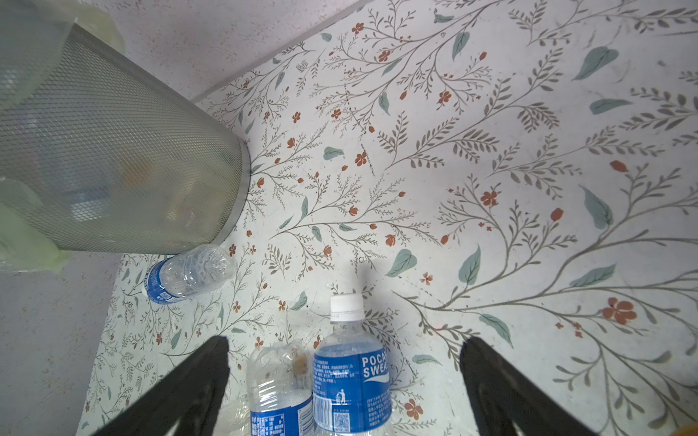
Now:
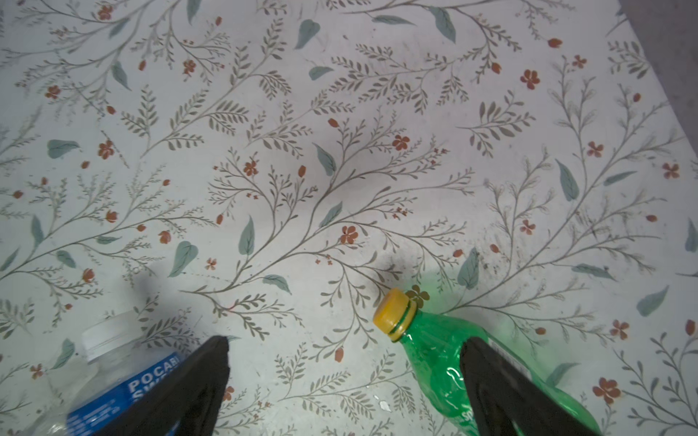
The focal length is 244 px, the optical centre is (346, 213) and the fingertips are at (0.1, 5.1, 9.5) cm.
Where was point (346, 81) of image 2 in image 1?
[653, 118]
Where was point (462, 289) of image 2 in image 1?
out of view
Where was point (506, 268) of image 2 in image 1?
out of view
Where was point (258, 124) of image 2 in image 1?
[507, 156]
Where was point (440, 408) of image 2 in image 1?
out of view
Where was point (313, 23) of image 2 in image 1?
[608, 50]
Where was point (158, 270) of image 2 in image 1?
[378, 266]
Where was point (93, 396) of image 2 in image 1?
[335, 352]
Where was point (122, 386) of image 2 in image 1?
[357, 357]
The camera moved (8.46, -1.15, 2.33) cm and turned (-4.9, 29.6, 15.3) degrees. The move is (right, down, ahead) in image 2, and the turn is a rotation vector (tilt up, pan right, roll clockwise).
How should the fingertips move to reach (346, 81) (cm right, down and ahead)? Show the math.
Match in image 1: (653, 118)
Lens distortion: small
Without the rotation = (653, 118) rotated by (4.9, -29.6, -15.3) degrees = (426, 86)
Parallax in x = 426 - 346 = 80 px
Pixels from centre = 426 - 346 = 80 px
Depth = (focal length * move right - pixels from centre * move ahead) / parallax = (244 * 8.46 - 80 * 2.33) / 80 = (2064.24 - 186.4) / 80 = 1877.84 / 80 = 23.5 cm
Right of the camera: about 0.1 cm
Down from the camera: about -11.9 cm
Offset = (right, down, depth) - fingertips = (0.1, -11.9, 23.5) - (0.1, 5.1, 9.5) = (0.0, -17.0, 14.0) cm
Is that point where the fingertips would close? no
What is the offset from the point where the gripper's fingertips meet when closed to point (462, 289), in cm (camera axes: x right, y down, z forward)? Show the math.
Match in image 1: out of view, so can't triangulate
Depth by eye: about 21.0 cm
Right of the camera: about 10.0 cm
Down from the camera: about 6.1 cm
Offset = (right, down, depth) - fingertips = (10.0, 6.1, 21.0) - (0.1, 5.1, 9.5) = (9.9, 1.0, 11.5) cm
Is that point where the fingertips would close? no
